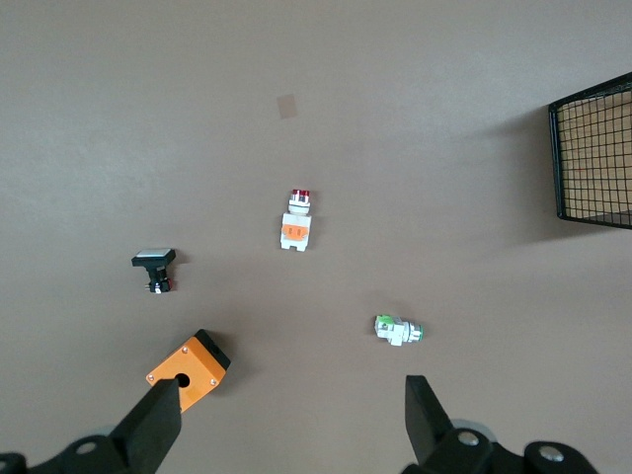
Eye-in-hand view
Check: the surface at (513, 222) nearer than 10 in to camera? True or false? False
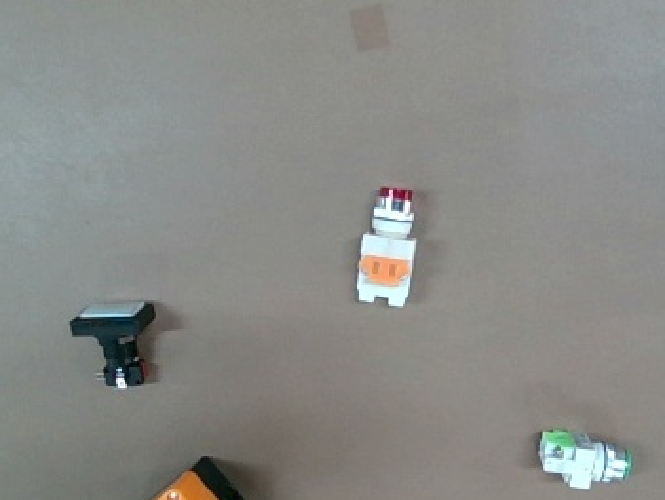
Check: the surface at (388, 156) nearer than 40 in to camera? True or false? True
